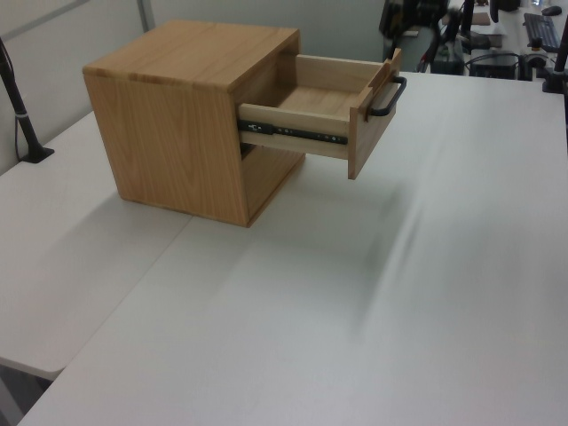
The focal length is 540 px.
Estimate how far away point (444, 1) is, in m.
0.93
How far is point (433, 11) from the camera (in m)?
0.96
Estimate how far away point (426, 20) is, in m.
0.97
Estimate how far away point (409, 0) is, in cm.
94.6
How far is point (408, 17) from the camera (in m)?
0.96
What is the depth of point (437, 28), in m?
0.97
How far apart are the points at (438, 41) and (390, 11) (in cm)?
11.2
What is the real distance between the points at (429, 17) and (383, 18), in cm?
8.1
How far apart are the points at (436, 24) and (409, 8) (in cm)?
5.9
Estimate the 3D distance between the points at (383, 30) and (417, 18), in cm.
6.1
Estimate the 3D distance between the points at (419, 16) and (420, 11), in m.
0.008
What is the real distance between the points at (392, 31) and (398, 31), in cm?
1.6
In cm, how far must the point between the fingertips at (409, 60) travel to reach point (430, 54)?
4.0
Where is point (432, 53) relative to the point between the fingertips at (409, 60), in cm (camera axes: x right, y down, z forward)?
4.0, -0.9, -1.4
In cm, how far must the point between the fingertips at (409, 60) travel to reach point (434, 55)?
4.6
